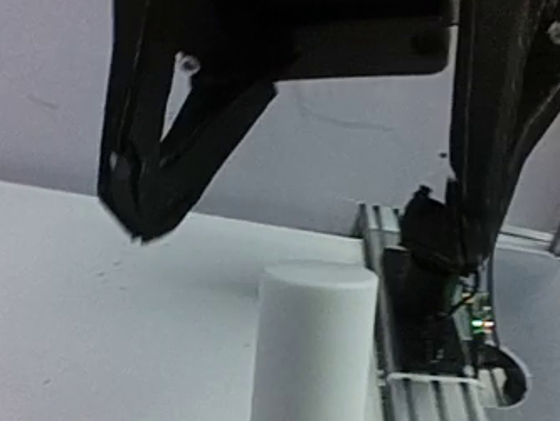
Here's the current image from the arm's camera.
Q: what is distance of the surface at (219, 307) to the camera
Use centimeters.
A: 58.7 centimeters.
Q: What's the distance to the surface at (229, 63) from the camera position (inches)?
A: 5.6 inches.
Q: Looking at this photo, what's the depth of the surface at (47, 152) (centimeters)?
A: 74.4 centimeters.
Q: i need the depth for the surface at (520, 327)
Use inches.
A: 24.0 inches.
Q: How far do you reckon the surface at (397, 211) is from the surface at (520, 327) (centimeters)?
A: 23.8 centimeters.
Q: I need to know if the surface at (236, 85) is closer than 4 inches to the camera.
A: No.
